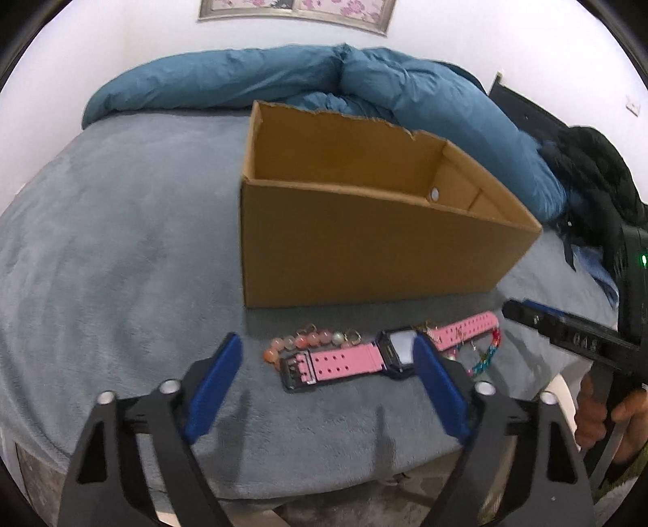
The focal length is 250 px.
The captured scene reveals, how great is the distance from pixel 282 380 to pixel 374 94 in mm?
627

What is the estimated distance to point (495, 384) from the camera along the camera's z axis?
7.29 inches

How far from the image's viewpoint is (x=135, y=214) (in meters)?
0.230

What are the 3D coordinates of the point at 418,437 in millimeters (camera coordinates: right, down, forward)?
(71, 123, 147)

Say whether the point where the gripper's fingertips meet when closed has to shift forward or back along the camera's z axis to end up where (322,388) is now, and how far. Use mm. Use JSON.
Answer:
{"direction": "forward", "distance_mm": 30}

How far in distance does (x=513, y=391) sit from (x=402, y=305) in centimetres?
16.1

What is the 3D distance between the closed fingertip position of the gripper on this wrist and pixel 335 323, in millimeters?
72

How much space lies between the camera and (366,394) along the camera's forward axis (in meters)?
0.164

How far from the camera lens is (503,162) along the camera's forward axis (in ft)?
1.347

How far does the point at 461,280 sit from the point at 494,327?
7.7 cm

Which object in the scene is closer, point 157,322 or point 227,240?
point 157,322

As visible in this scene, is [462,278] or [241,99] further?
[241,99]

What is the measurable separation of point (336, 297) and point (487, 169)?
0.510 m

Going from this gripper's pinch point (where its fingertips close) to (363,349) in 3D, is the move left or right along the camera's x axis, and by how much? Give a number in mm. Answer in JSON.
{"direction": "right", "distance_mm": 30}

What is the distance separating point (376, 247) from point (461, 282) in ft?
0.432

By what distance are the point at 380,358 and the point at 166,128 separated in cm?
63.1

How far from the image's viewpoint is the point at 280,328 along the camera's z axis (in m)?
0.187

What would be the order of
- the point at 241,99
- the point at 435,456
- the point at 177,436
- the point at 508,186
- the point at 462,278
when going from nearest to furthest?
the point at 177,436
the point at 435,456
the point at 462,278
the point at 508,186
the point at 241,99

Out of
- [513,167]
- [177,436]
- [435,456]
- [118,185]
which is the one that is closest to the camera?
[177,436]

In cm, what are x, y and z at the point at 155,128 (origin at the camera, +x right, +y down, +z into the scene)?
(-40.1, -34.3, 41.7)

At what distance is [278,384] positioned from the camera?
6.16 inches

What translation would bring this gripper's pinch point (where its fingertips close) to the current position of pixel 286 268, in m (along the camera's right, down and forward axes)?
(-0.024, -0.037, 0.033)

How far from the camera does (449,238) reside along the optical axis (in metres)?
0.168

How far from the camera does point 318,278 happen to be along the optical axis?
0.178m

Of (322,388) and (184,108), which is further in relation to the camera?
(184,108)

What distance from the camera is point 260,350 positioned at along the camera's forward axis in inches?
6.72

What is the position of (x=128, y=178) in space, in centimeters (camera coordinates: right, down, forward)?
(-29.9, -14.3, 27.2)
